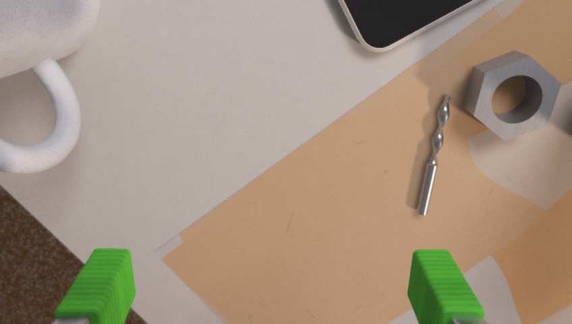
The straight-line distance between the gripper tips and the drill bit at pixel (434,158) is twelve centimetres.
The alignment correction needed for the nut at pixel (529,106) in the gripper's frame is eleven centimetres to the right and two centimetres up.
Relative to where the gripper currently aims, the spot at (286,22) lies one centimetre to the right and six centimetres up.
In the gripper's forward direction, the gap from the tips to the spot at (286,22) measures eleven centimetres.
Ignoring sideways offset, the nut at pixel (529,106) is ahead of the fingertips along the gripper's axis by nine centimetres.
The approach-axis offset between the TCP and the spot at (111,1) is eleven centimetres.
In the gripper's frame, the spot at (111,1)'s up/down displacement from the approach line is six centimetres up.
